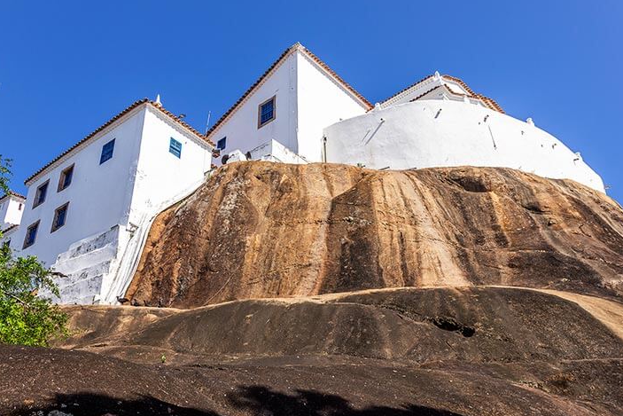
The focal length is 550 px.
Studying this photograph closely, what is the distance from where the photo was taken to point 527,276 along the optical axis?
18098 millimetres

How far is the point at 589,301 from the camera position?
13.9m

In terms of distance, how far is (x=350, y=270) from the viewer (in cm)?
1870

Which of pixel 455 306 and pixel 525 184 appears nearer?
pixel 455 306

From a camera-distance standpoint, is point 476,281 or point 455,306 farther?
point 476,281

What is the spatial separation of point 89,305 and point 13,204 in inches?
1230

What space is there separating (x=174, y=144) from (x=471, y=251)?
15.4 m

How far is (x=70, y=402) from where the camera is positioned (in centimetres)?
553

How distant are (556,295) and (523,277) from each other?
4.54 meters

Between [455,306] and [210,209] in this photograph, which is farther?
[210,209]

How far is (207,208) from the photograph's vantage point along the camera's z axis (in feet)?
73.5

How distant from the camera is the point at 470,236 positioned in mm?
21098

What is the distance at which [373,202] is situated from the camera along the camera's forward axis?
70.2 ft

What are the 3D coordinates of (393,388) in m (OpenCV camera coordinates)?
(1.33, 2.94, 9.04)

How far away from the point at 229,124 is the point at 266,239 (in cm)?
1652

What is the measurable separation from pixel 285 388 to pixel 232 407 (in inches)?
49.3

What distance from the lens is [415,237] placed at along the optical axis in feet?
65.4

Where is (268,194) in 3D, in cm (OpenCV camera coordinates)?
(-178, -56, 2308)

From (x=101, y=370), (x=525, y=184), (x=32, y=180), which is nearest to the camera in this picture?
(x=101, y=370)

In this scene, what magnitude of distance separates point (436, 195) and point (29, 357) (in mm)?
18743

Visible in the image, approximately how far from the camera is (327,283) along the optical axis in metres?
18.5

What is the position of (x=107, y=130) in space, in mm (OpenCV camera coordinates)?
(-10503, -3976, 28311)

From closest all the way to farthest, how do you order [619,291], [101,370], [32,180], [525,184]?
1. [101,370]
2. [619,291]
3. [525,184]
4. [32,180]
